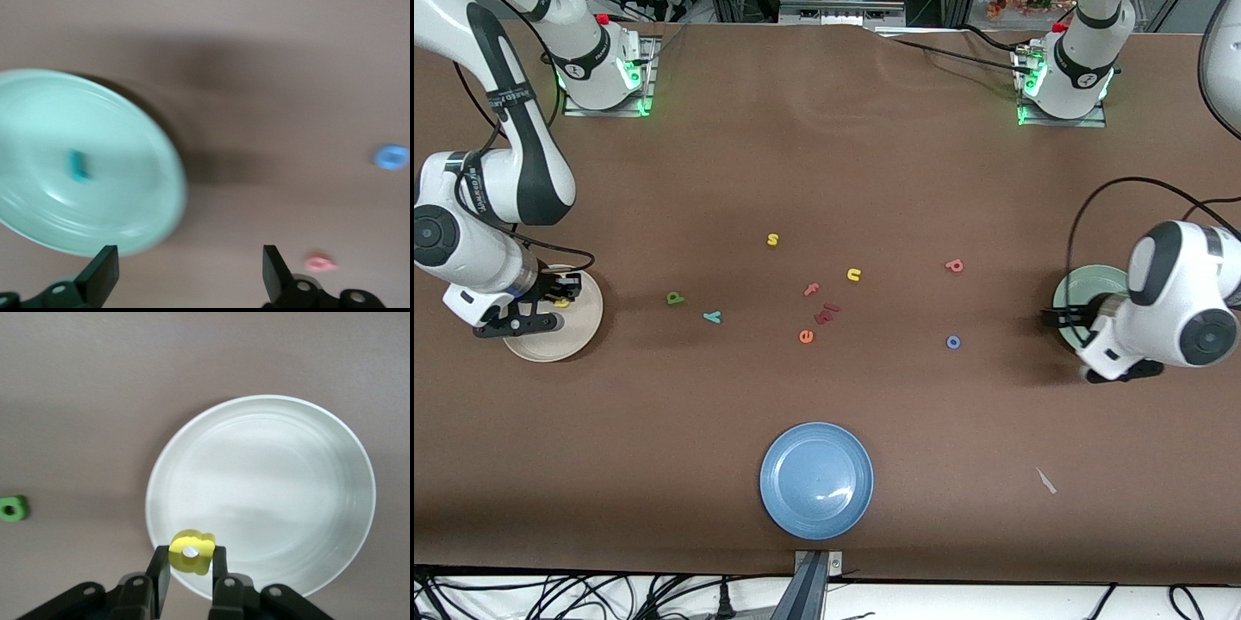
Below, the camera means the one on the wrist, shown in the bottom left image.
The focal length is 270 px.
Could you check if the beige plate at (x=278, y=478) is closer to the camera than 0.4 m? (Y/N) Y
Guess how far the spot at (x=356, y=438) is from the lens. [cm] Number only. 21.2
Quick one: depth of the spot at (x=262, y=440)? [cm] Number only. 23.5
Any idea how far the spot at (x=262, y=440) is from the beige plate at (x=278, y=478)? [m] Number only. 0.039
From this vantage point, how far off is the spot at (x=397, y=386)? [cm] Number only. 22.8
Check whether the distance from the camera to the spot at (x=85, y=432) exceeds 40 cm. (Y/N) N
